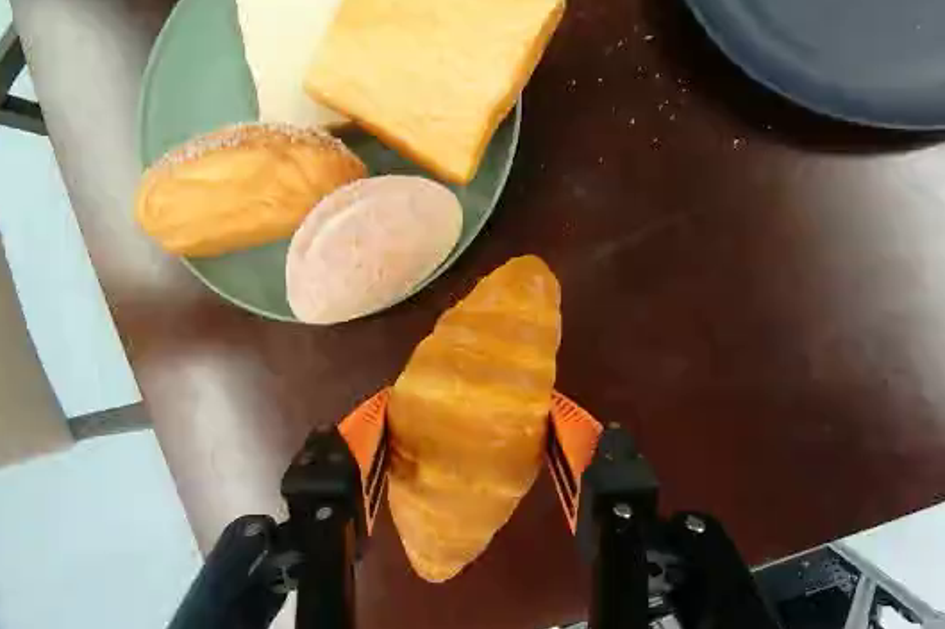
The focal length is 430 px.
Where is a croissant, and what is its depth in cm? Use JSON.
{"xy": [474, 385], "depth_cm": 15.2}
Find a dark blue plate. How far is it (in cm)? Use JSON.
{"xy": [867, 4], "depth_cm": 22.3}
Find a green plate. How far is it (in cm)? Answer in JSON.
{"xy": [195, 79], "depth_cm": 28.5}
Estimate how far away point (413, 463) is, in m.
0.159
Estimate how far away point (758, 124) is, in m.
0.239
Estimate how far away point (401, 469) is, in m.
0.163
